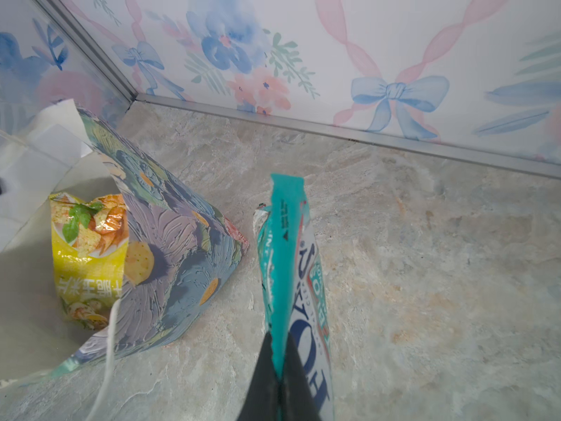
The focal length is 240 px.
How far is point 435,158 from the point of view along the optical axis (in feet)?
1.326

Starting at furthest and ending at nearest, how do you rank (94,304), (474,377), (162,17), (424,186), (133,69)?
(133,69) > (162,17) > (424,186) > (474,377) > (94,304)

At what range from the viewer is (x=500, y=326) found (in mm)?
303

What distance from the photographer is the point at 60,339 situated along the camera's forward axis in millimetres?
243

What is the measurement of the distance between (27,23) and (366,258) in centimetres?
78.3

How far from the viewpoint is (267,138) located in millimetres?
498

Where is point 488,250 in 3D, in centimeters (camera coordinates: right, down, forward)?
(29.8, 5.4, 33.8)

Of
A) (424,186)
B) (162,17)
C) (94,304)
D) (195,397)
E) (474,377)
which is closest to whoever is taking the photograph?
(94,304)

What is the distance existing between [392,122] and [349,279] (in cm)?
28.1

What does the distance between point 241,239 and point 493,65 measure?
1.367 ft

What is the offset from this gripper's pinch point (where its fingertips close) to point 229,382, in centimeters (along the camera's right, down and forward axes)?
(-7.3, 18.3, 24.7)

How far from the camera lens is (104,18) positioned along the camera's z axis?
491 millimetres

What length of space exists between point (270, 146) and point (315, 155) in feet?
0.320

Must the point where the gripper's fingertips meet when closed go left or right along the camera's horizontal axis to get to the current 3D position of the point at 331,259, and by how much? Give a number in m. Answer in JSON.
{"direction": "right", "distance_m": 0.082}

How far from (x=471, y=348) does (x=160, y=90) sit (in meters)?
0.800

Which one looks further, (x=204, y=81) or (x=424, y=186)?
(x=204, y=81)

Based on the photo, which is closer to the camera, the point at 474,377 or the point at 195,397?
the point at 474,377

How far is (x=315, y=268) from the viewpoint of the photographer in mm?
110

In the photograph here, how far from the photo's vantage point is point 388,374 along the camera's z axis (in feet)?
1.012

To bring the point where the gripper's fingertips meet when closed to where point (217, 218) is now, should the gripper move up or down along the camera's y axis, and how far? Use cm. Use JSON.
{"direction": "up", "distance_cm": 4.0}

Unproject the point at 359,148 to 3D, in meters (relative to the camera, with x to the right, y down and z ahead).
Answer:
(0.148, -0.109, 0.443)

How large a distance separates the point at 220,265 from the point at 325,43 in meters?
0.345

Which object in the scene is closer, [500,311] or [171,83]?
[500,311]

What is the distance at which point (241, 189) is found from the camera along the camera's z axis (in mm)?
462

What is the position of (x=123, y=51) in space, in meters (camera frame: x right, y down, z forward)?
(-0.366, -0.349, 0.553)

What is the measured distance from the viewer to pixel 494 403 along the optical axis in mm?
278

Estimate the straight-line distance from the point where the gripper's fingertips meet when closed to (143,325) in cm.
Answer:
13.5
